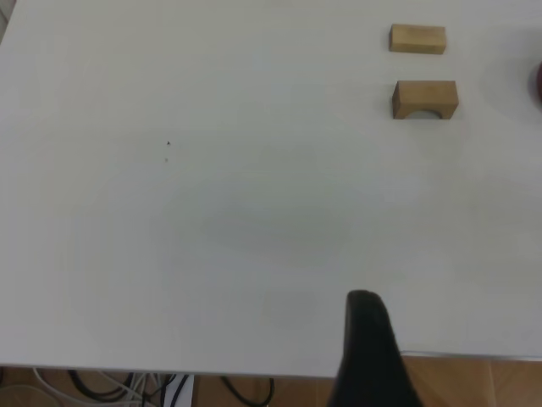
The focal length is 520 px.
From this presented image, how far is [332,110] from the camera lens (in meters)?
0.569

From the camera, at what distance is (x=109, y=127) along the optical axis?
0.562m

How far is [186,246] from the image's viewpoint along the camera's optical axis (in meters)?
0.501

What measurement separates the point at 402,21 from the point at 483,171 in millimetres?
216

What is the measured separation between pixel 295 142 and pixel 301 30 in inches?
6.21

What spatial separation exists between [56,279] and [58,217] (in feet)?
0.211

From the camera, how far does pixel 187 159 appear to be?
0.544 metres

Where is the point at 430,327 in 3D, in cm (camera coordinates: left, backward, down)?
(-13.7, -46.4, 10.5)

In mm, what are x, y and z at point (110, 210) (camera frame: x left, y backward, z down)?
(166, -518, 1)

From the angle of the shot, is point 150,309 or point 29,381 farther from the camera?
point 29,381

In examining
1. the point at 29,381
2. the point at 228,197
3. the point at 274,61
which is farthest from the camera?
the point at 29,381

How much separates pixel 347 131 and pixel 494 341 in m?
0.250

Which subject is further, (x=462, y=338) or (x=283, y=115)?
(x=283, y=115)

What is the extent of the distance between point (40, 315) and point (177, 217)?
15.0 centimetres

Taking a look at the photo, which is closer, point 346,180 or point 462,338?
point 462,338

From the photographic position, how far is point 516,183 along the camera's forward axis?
0.526 metres

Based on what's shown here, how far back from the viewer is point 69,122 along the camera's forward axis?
56.5cm

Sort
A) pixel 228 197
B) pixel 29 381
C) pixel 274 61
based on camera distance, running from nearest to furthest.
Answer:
pixel 228 197
pixel 274 61
pixel 29 381

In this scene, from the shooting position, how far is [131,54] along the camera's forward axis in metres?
0.606

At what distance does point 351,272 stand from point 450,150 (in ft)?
0.571

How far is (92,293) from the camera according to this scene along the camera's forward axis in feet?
1.581

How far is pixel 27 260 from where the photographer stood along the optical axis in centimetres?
49.7

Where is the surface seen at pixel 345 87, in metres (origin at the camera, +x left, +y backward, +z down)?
(-0.076, -0.582, -0.137)
